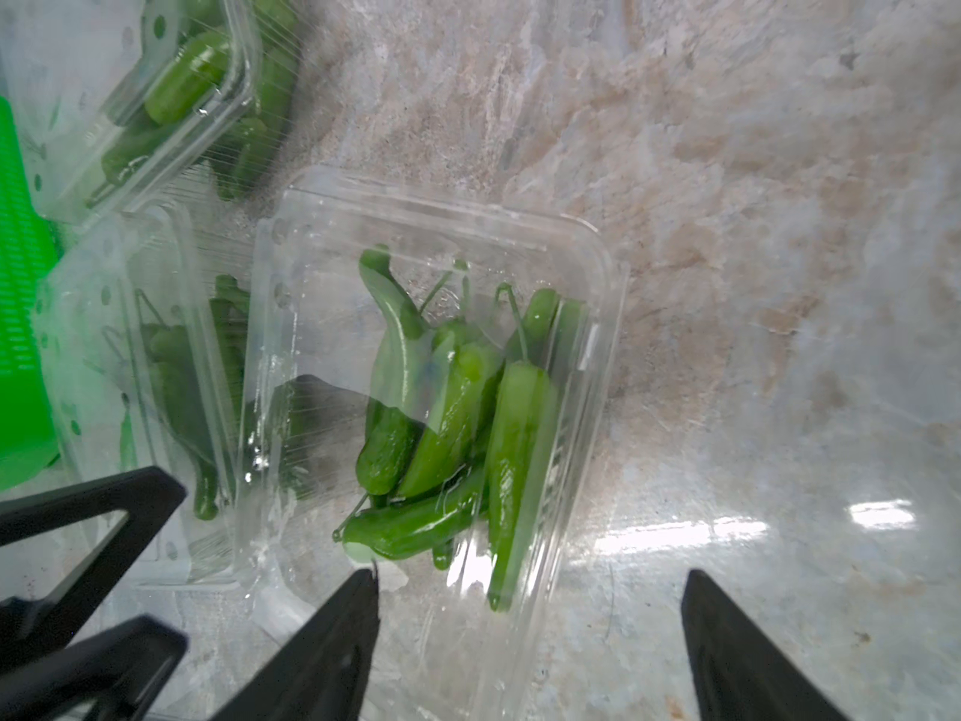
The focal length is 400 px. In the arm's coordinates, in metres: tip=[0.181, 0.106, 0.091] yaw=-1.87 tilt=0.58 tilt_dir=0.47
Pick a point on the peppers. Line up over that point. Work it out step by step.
Peppers: pixel (459, 413)
Going straight down, the gripper lands at: (622, 478)
Gap right in the picture ~ -0.059 m
Gap up in the picture ~ 0.027 m
Picture right, in the arm's axes = (cos(yaw), sin(yaw)) = (cos(-1.87), sin(-1.87)) = (-0.295, -0.956)
Picture up, in the arm's axes = (-sin(yaw), cos(yaw)) = (0.956, -0.295)
Move = gap right * picture right + gap up * picture up = -0.059 * (-0.295, -0.956) + 0.027 * (0.956, -0.295) = (0.043, 0.048) m
New position = tip + move = (0.181, 0.106) + (0.043, 0.048) = (0.224, 0.154) m
Distance to move = sqrt(0.043**2 + 0.048**2) = 0.064 m
Lined up to begin with (within 0.02 m)? 0.064 >= 0.02, so no
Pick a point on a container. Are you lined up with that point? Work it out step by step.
Container: pixel (435, 212)
Going straight down, the gripper lands at: (622, 478)
Gap right in the picture ~ -0.093 m
Gap up in the picture ~ 0.112 m
Picture right, in the arm's axes = (cos(yaw), sin(yaw)) = (cos(-1.87), sin(-1.87)) = (-0.295, -0.956)
Picture up, in the arm's axes = (-sin(yaw), cos(yaw)) = (0.956, -0.295)
Move = gap right * picture right + gap up * picture up = -0.093 * (-0.295, -0.956) + 0.112 * (0.956, -0.295) = (0.135, 0.056) m
New position = tip + move = (0.181, 0.106) + (0.135, 0.056) = (0.316, 0.162) m
Distance to move = sqrt(0.135**2 + 0.056**2) = 0.146 m
Lined up (within 0.02 m)? 0.146 >= 0.02, so no
